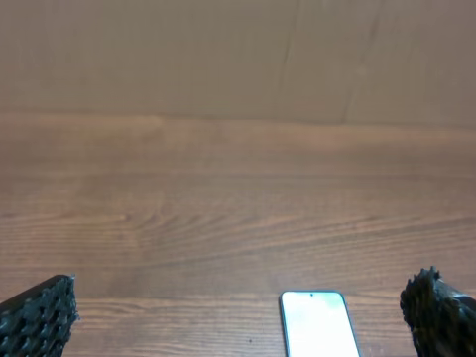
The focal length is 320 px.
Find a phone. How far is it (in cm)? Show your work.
Pixel: (314, 316)
Endpoints: (282, 325), (350, 323)
Apparent size = √((350 − 282)² + (325 − 323)²) = 68 px
Physical size ≈ 7.6 cm
Depth = focal length × physical size / apparent size = 320 × 7.6 / 68 = 35.8 cm
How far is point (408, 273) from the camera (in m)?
0.415
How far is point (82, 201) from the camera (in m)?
0.454
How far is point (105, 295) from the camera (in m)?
0.359
